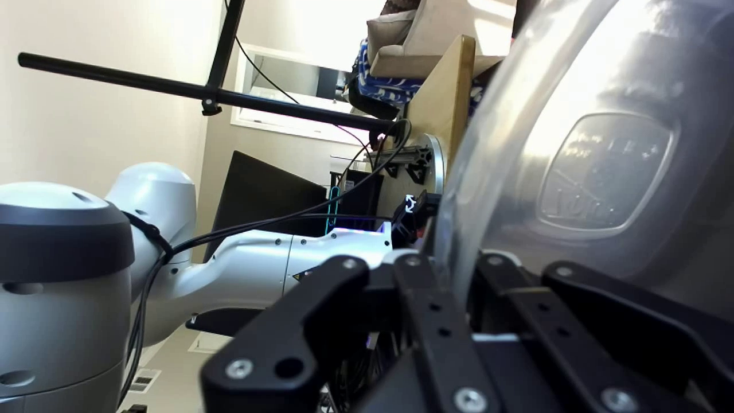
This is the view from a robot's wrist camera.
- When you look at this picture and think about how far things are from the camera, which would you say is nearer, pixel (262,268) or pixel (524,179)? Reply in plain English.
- Pixel (524,179) is closer to the camera.
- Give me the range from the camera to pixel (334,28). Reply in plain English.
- 4333 millimetres, roughly.
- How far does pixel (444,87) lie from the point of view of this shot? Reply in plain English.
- 605 millimetres, roughly.
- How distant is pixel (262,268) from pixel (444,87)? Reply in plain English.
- About 362 millimetres apart.
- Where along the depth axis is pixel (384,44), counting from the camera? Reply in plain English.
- Maybe 2235 millimetres.
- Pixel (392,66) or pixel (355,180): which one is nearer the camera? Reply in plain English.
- Pixel (355,180), it seems.
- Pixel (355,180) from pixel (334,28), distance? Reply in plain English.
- Close to 3779 millimetres.
